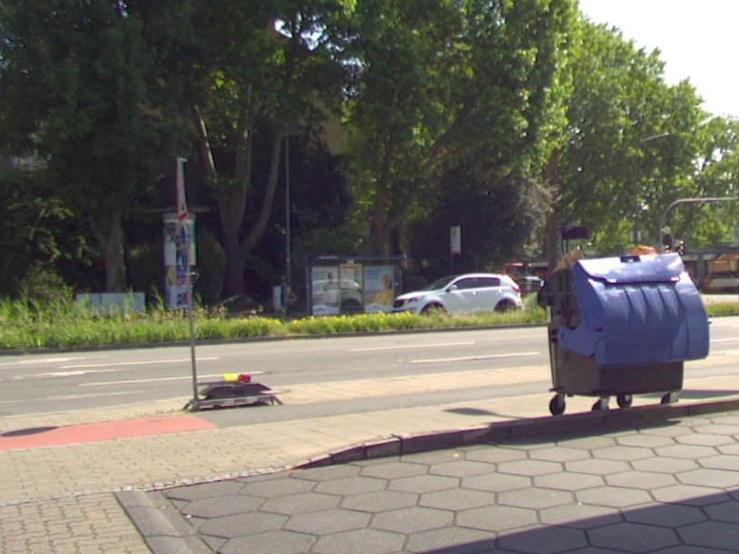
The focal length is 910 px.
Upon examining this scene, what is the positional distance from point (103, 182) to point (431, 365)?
905 inches

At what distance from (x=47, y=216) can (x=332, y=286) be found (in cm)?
1380

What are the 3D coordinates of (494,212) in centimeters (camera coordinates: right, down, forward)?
(637, -315, 4571)

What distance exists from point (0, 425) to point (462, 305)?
19.0 metres

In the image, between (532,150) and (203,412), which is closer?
(203,412)

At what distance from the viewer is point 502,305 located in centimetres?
2943

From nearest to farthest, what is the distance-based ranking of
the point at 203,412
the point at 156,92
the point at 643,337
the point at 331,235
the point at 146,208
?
the point at 643,337 → the point at 203,412 → the point at 156,92 → the point at 331,235 → the point at 146,208

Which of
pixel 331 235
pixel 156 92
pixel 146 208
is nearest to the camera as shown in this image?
pixel 156 92

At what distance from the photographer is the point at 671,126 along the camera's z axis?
61.1 meters

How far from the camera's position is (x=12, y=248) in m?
41.0

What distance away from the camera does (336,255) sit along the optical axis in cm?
4091

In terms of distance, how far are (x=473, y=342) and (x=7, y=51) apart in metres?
21.3

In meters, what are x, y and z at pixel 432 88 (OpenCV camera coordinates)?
(3.15, -9.00, 44.55)

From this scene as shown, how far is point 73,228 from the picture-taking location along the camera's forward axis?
142 feet

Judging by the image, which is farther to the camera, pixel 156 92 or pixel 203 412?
pixel 156 92

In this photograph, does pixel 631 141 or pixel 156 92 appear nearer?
pixel 156 92

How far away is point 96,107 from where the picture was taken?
34254 mm

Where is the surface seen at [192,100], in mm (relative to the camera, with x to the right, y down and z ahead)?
(-6899, -6888, 37809)

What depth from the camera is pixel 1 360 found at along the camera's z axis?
20770 millimetres

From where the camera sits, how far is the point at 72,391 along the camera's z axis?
50.2 ft

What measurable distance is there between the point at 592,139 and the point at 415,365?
47636 mm

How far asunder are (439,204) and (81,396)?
107 ft

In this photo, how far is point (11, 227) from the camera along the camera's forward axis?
4109 cm
